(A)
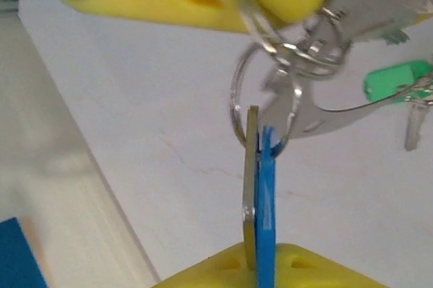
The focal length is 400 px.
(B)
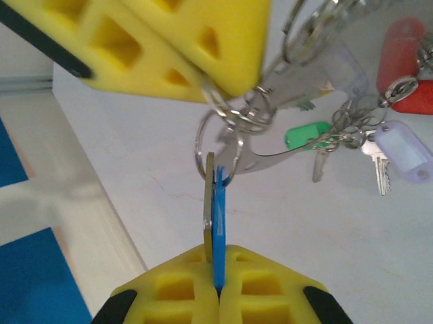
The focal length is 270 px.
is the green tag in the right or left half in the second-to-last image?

right

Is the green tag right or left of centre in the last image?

right

